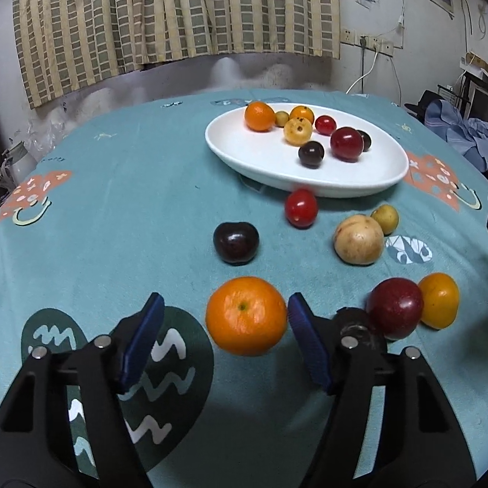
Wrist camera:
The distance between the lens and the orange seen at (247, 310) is 4 inches.
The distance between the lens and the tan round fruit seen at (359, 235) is 6 inches.
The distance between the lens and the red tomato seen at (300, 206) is 7 inches.
